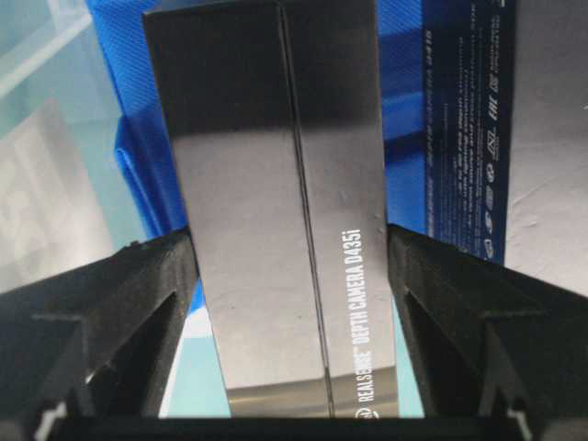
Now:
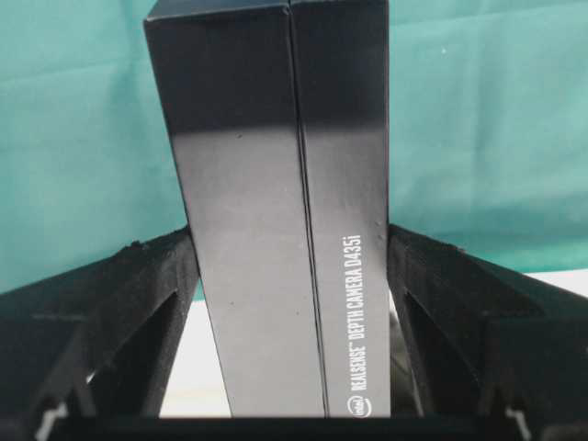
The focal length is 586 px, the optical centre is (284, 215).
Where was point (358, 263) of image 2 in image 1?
moved
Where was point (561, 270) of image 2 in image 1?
out of view
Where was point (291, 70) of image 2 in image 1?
moved
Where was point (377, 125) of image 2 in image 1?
moved
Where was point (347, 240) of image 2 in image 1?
moved
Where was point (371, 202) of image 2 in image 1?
moved
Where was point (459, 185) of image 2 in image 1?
out of view
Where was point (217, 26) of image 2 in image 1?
moved
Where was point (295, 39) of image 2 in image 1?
moved
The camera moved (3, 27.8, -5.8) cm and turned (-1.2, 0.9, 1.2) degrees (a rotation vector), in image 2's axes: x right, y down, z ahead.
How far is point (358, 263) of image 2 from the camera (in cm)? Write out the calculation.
In image 1: it moved, so can't triangulate
Depth ≈ 15.5 cm
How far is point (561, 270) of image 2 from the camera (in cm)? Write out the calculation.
In image 1: out of view, so can't triangulate
Depth ≈ 54.5 cm
